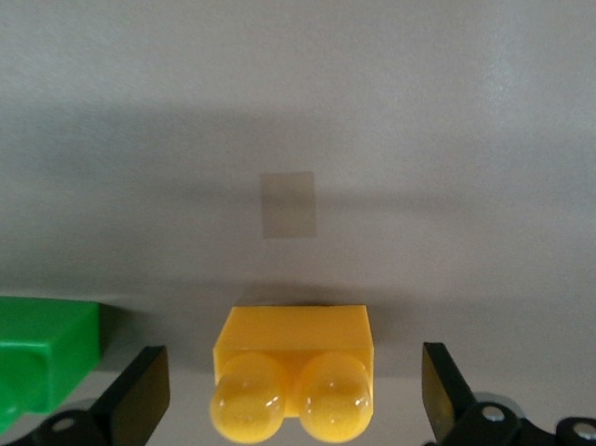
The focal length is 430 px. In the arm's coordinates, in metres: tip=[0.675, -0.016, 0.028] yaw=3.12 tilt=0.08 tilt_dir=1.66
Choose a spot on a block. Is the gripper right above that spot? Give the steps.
Block: at (290, 362)
Where the gripper would land: (298, 341)
Gap right in the picture ≈ -0.003 m
Gap up in the picture ≈ -0.006 m
Picture right, in the arm's axes = (cos(yaw), sin(yaw)) = (cos(3.12), sin(3.12)) = (-1.000, 0.022)
Picture up, in the arm's axes = (-sin(yaw), cos(yaw)) = (-0.022, -1.000)
Move = gap right × picture right + gap up × picture up = -0.003 × (-1.000, 0.022) + (-0.006) × (-0.022, -1.000) = (0.003, 0.006) m
Goal = tip + move = (0.675, -0.016) + (0.003, 0.006) = (0.678, -0.010) m
Length of the move = √(0.003² + 0.006²) = 0.007 m
Lined up (within 0.02 m)? 0.007 < 0.02, so yes
